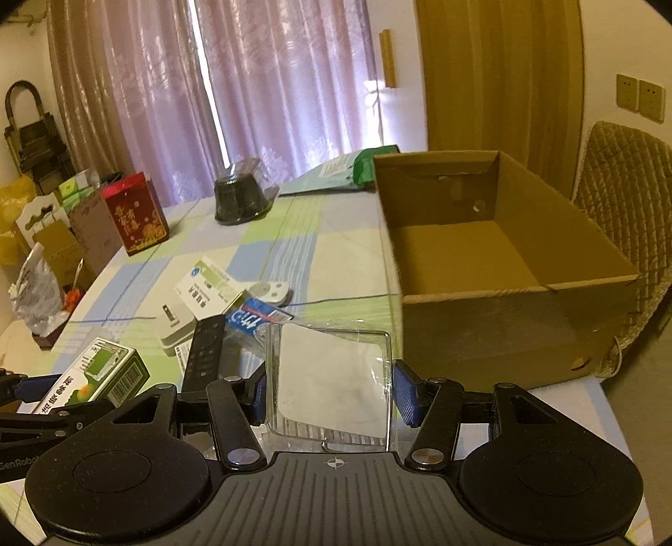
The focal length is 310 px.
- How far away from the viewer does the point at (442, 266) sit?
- 16.3 inches.
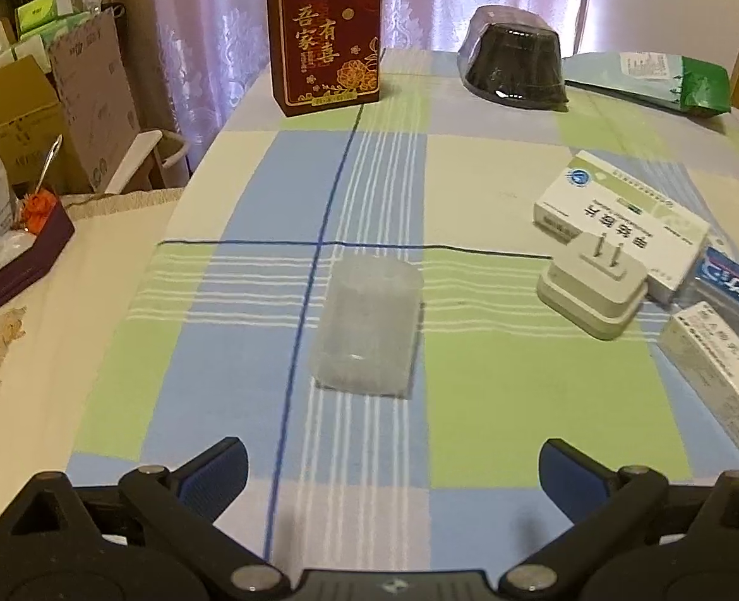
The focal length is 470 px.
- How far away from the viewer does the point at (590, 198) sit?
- 12.3 inches.
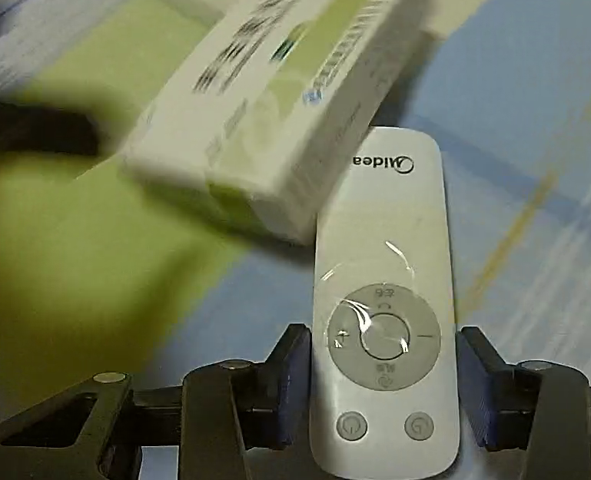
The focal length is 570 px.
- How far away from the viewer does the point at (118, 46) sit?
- 9.7 inches.
